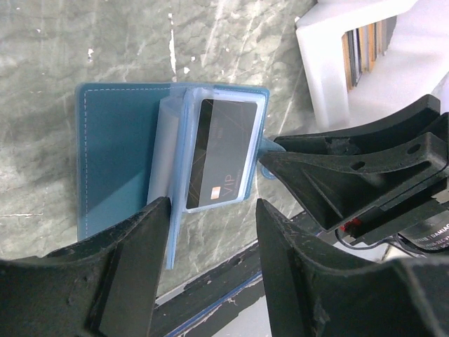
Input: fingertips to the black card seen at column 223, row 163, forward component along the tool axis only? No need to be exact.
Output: ~6 centimeters.
